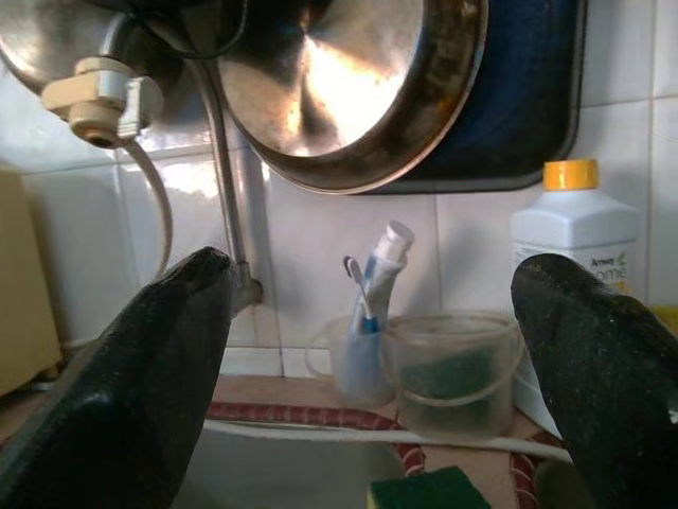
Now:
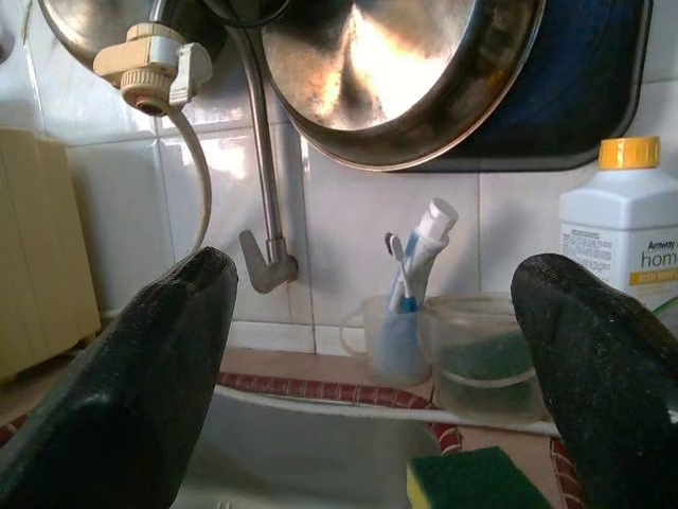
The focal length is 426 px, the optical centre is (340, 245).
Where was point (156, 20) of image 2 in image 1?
[105, 54]
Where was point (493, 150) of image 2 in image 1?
[446, 172]
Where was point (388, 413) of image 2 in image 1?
[353, 435]
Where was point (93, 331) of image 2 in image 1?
[54, 363]
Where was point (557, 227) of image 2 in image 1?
[509, 246]
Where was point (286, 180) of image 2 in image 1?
[248, 205]
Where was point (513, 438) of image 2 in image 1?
[474, 455]
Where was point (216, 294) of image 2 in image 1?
on the gripper
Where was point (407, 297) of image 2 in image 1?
[368, 318]
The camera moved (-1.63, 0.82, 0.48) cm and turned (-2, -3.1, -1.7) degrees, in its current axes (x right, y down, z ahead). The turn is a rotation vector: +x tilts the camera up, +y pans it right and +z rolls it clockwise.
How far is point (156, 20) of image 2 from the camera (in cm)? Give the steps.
In image 1: (105, 54)
Lens distortion: small
Without the rotation = (105, 54) rotated by (2, 3.1, 1.7) degrees = (137, 35)
Disparity in x = 137 - 156 = -19 px
Pixels from centre = 137 - 340 = -203 px
Depth = (focal length × move right - pixels from centre × move ahead) / disparity = (426 × (-1.63) - (-203) × 0.48) / (-19) = (-694.38 - (-97.44)) / (-19) = -596.94 / (-19) = 31.4 cm
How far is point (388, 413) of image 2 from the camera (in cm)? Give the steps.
In image 1: (353, 435)
Lens distortion: small
Without the rotation = (353, 435) rotated by (2, 3.1, 1.7) degrees = (370, 419)
Disparity in x = 370 - 388 = -18 px
Pixels from centre = 370 - 340 = 30 px
Depth = (focal length × move right - pixels from centre × move ahead) / disparity = (426 × (-1.63) - 30 × 0.48) / (-18) = (-694.38 - 14.4) / (-18) = -708.78 / (-18) = 39.4 cm
